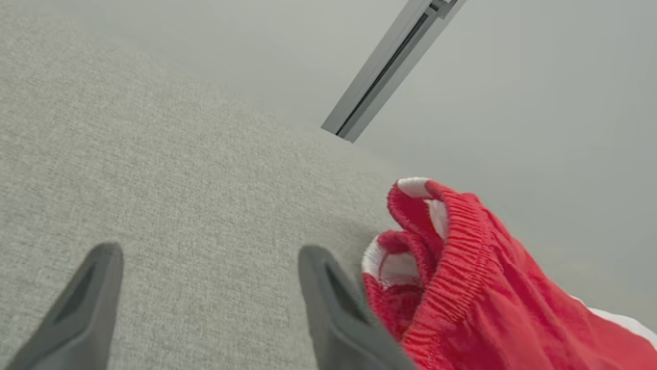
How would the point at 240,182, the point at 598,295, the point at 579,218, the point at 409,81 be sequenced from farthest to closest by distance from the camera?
the point at 579,218 > the point at 409,81 > the point at 598,295 > the point at 240,182

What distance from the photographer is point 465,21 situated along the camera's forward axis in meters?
0.728

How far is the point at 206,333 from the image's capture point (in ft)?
0.577

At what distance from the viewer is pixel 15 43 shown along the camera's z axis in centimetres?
26.1

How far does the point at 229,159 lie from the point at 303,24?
452 mm

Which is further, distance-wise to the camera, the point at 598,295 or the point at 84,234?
the point at 598,295

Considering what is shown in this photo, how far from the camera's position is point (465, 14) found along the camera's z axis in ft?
2.375

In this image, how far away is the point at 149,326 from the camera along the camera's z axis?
0.163 metres

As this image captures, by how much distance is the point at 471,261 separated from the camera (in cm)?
21.4

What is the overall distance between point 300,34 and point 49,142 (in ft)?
1.751

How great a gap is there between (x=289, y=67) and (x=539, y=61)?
0.364m

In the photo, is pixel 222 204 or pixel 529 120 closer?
pixel 222 204

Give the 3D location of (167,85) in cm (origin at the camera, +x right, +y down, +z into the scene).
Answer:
(-11.3, -7.3, 33.1)

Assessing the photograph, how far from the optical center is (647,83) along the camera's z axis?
0.817m

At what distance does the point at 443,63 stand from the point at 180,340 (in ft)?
2.211

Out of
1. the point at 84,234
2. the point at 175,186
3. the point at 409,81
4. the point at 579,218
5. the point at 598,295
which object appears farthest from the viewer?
the point at 579,218

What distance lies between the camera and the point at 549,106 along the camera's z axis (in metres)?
0.818

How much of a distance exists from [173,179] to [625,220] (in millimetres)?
957

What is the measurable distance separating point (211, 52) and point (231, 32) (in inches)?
1.61

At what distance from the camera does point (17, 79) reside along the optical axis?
231 mm

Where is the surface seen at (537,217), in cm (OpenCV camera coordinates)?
(36.9, 6.0, 93.5)

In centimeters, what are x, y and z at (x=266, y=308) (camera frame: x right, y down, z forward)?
(-2.6, 5.4, 20.5)

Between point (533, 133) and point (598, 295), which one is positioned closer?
point (598, 295)
